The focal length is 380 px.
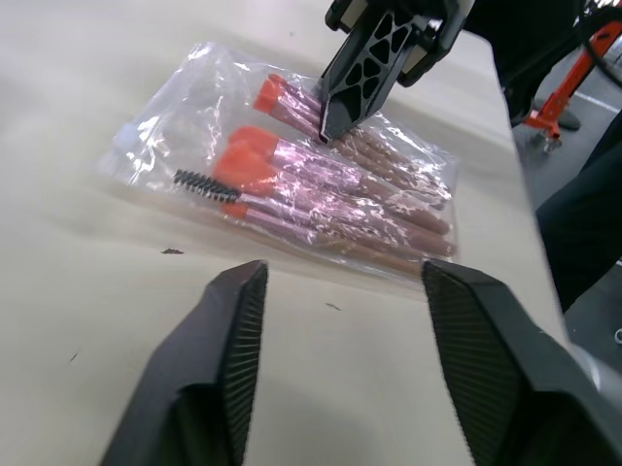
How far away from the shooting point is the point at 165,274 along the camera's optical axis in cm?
13.5

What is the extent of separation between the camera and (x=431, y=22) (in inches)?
7.07

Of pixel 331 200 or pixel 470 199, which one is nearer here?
pixel 331 200

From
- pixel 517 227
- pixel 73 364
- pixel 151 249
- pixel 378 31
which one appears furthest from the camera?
pixel 517 227

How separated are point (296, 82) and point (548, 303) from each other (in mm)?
156

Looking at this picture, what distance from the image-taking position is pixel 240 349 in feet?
0.210

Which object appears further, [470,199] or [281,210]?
[470,199]

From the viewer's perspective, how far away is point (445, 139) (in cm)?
27.3

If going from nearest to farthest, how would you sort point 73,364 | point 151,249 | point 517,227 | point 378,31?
1. point 73,364
2. point 151,249
3. point 378,31
4. point 517,227

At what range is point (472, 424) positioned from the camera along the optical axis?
0.070m

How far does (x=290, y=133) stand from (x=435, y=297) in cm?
11.0

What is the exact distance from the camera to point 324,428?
0.098 metres

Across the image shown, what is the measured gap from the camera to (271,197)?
0.153 metres

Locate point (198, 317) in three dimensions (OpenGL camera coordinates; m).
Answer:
(-0.019, -0.015, -0.067)

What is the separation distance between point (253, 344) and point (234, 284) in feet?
0.039

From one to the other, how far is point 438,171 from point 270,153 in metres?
0.105

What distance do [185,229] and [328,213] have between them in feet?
0.188

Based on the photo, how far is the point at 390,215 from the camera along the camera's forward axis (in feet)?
0.564

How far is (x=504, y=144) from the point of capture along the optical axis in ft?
0.968

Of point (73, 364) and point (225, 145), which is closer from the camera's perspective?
point (73, 364)

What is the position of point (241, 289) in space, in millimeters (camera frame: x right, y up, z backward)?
(-13, -11, -74)

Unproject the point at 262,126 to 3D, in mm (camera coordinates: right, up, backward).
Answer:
(-21, 48, -176)

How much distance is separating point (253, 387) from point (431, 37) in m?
0.177
